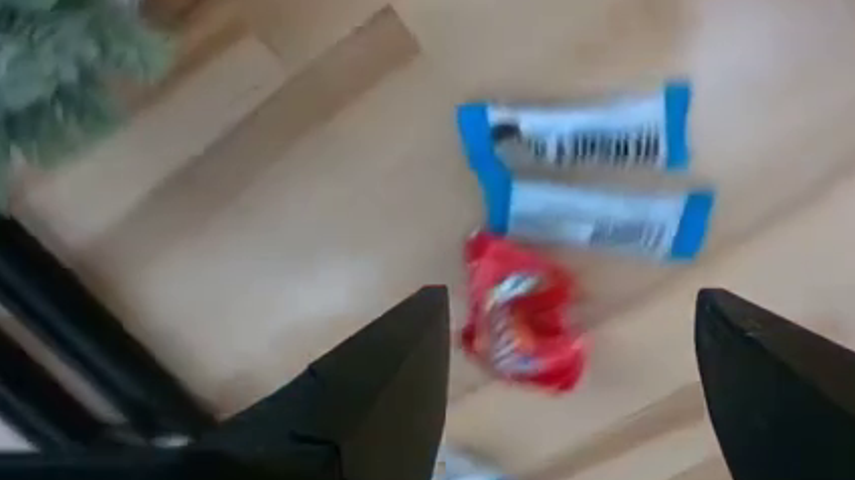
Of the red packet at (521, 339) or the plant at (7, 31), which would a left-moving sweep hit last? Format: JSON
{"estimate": "the plant"}
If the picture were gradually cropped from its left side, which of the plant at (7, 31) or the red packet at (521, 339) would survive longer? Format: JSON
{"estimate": "the red packet"}
